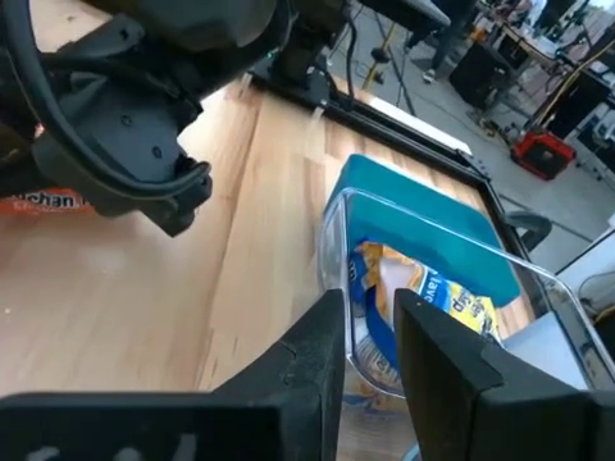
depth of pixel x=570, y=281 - 236.4 centimeters
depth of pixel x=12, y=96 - 20.8 centimeters
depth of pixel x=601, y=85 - 353.8 centimeters
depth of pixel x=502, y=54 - 411.1 centimeters
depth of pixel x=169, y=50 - 21.7 centimeters
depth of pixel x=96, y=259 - 28.5 centimeters
